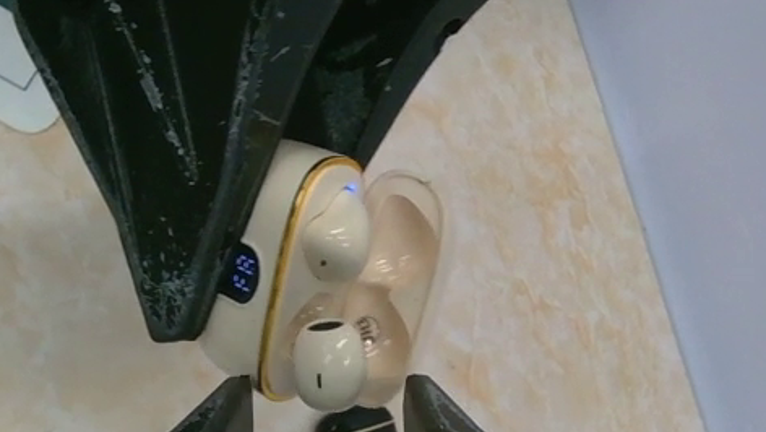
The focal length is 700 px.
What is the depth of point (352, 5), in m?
0.149
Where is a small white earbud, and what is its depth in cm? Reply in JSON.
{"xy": [330, 353], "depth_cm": 13.5}
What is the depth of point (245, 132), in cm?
12.4
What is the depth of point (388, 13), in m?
0.145
